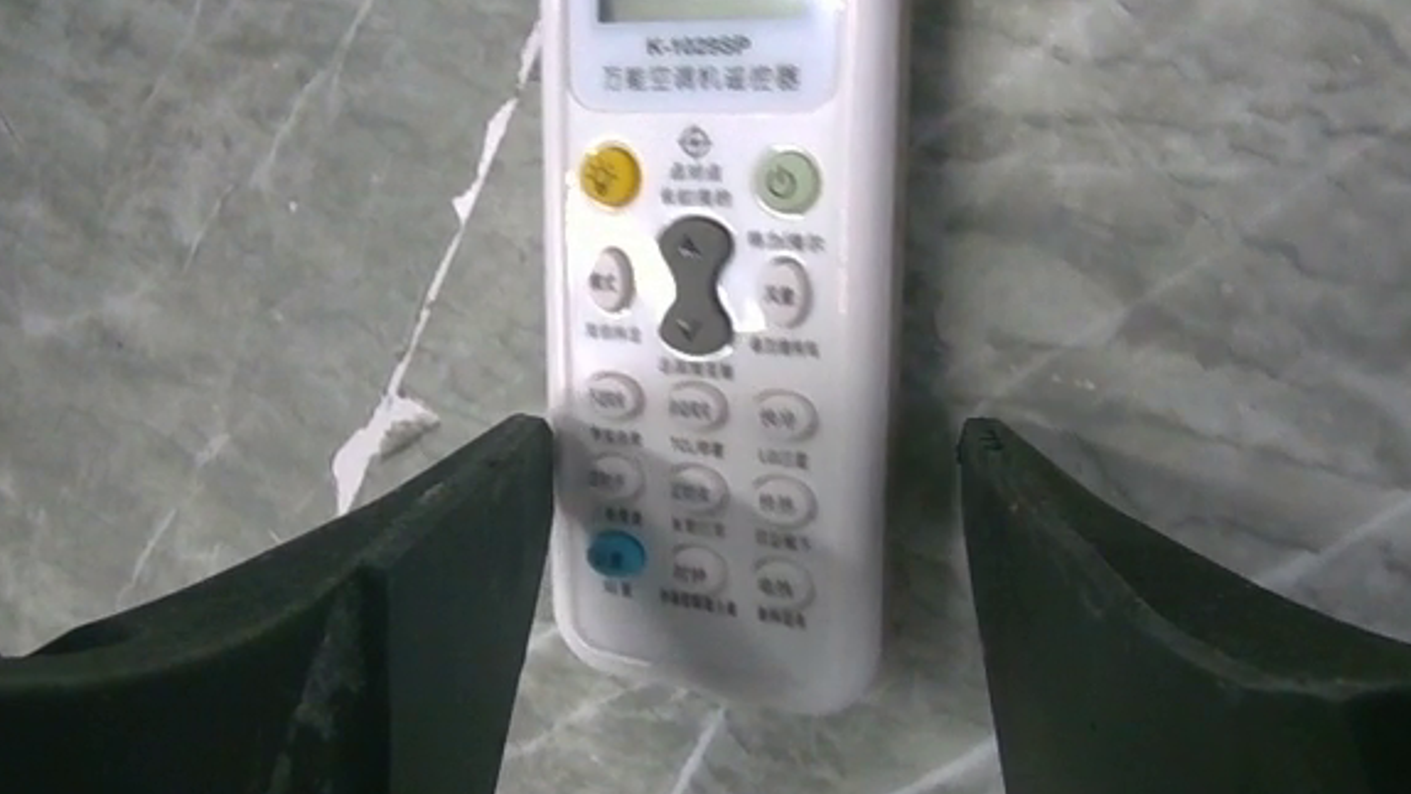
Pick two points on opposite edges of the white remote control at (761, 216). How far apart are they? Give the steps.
Physical span ≈ 4.9 cm
Edge pixels: (546, 216), (898, 216)
Apparent span = 898 − 546 = 352 px
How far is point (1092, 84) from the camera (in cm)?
14.1
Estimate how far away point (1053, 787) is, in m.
0.091
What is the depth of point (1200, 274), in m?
0.140
